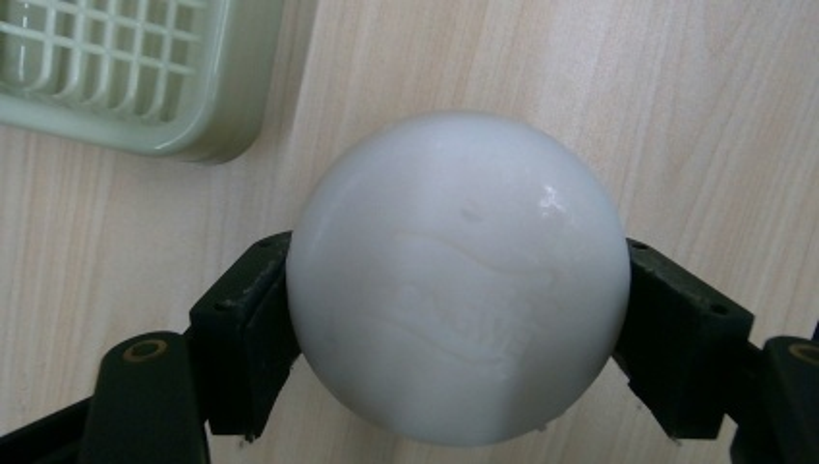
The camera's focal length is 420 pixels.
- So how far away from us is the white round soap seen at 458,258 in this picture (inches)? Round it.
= 3
